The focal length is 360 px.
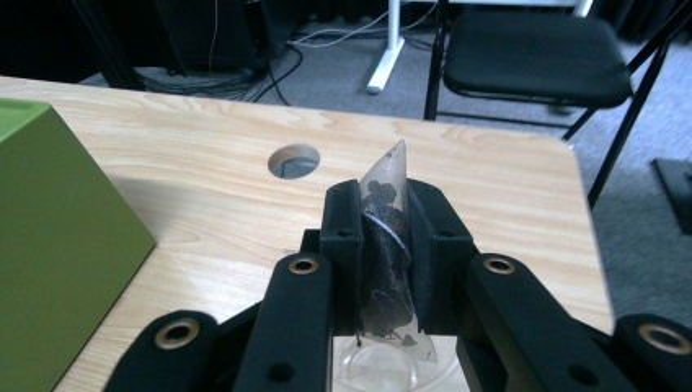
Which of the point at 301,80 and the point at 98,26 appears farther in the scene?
the point at 301,80

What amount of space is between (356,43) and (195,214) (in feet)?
5.756

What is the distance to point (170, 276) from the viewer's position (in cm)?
26.1

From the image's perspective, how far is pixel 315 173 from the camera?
324 millimetres

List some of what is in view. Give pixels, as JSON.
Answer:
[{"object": "clear plastic packet", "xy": [384, 270]}]

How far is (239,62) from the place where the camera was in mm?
1538

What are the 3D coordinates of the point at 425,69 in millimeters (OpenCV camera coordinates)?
(363, -575, 1614)

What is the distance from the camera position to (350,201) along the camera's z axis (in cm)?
9.3

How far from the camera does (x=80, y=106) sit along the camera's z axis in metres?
0.436

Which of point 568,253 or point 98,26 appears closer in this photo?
point 568,253

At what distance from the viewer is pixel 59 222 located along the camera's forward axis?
0.659 ft

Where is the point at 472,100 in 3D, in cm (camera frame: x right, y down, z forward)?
(49.8, -37.3, 138.7)

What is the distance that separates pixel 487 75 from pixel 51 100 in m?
0.747

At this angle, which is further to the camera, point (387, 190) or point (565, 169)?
point (565, 169)

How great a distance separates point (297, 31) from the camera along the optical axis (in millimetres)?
1990

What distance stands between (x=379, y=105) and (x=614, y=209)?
87.2 cm

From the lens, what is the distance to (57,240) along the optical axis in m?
0.202

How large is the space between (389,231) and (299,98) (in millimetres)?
1512
